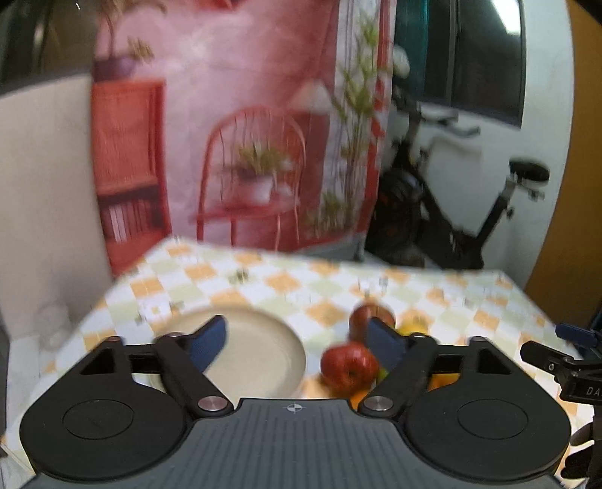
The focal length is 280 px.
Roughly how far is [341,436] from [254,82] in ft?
2.86

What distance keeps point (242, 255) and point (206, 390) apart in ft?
1.62

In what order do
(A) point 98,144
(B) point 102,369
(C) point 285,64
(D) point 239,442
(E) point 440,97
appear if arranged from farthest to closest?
(E) point 440,97 → (C) point 285,64 → (A) point 98,144 → (B) point 102,369 → (D) point 239,442

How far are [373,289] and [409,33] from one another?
1.83m

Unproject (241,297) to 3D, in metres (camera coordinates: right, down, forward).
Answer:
(-0.082, 0.066, 0.426)

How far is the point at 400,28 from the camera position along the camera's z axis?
133.4cm

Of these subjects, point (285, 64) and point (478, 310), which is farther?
point (285, 64)

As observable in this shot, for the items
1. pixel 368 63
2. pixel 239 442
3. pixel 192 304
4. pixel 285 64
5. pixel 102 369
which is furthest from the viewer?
pixel 368 63

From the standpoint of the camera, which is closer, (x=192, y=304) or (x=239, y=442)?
(x=239, y=442)

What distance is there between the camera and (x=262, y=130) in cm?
80.5

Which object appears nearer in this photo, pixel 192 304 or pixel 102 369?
pixel 102 369

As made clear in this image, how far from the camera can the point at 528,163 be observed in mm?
713

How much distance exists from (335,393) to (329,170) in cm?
91.8

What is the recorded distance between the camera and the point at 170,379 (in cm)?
7.3

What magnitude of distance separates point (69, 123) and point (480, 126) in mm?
1753

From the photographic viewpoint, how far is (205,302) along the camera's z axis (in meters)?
0.41

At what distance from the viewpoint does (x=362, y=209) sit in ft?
4.26

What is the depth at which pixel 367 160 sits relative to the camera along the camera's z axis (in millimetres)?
1178

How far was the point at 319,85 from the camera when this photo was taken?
85.4 centimetres

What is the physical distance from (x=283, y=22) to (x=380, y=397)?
977mm

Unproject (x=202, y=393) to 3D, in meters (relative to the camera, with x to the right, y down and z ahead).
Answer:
(-0.024, 0.036, 0.064)

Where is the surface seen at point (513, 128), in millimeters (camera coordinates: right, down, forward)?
(1066, -616, 963)

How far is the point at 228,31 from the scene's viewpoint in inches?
23.19
